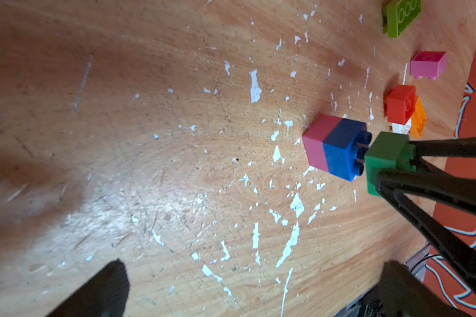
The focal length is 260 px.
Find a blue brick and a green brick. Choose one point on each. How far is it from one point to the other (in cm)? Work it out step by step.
Blue brick: pixel (344, 152), depth ≈ 18.4 cm
Green brick: pixel (387, 159), depth ≈ 17.0 cm
Difference across the image ≈ 2.3 cm
Depth difference = 18.4 - 17.0 = 1.4 cm
Distance = √(difference across the image² + depth difference²) = √(2.3² + 1.4²) = 2.7 cm
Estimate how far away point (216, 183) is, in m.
0.160
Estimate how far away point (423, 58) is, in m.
0.333
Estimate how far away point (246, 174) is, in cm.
17.6
